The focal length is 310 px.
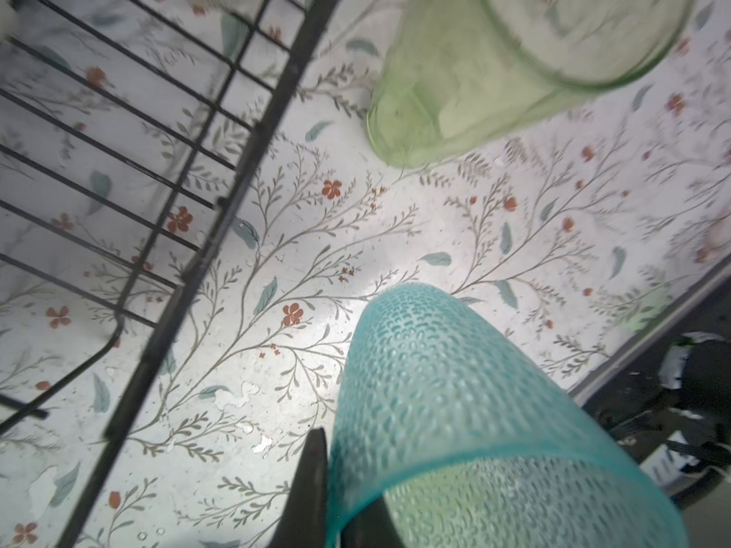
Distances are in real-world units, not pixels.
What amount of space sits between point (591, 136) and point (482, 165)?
0.339 ft

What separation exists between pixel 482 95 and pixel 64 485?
311 mm

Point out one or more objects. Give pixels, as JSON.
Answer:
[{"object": "teal tumbler", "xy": [446, 403]}]

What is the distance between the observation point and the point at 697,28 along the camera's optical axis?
29.3 cm

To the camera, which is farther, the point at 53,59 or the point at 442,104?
the point at 53,59

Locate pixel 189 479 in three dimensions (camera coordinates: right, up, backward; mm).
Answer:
(-122, -134, -203)

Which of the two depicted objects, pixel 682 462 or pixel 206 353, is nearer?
pixel 206 353

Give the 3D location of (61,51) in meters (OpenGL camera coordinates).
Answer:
(-0.186, 0.128, -0.169)

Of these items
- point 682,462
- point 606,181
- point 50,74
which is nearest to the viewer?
point 50,74

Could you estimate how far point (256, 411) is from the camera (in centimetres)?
21.2

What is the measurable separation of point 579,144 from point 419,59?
0.704 feet

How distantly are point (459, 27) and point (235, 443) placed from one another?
0.247 metres

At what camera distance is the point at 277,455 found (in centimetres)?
21.8

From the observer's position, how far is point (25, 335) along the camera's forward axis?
0.173m

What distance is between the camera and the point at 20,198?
0.550ft

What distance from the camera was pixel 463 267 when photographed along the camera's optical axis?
24.8cm

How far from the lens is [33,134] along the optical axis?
16.7 cm

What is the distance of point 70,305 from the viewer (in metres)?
0.178
